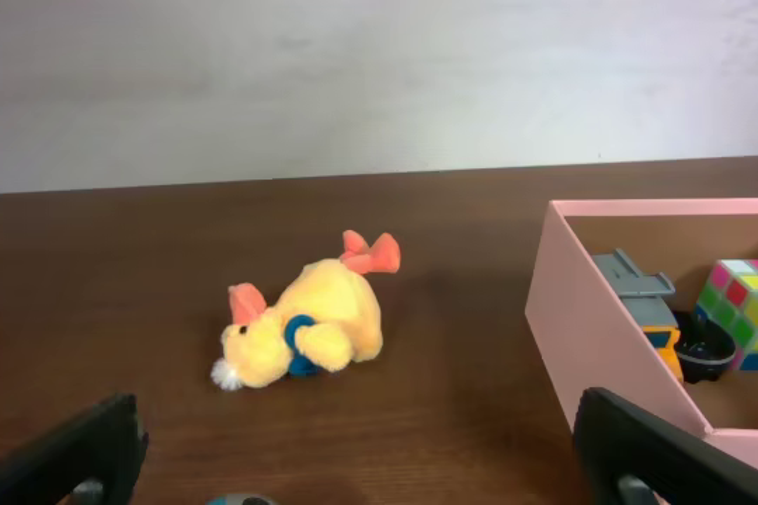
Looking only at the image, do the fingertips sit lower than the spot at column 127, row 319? Yes
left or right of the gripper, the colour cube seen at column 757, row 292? right
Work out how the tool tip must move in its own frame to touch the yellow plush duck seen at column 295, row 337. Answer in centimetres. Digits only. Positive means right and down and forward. (-4.5, 10.7, 17.1)
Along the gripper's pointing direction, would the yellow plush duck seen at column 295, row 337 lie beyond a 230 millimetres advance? No
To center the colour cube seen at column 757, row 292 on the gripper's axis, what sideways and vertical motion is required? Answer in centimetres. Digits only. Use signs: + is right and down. (25.6, 8.0)
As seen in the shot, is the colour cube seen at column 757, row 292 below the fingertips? No
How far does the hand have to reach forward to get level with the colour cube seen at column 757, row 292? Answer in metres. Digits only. 0.183
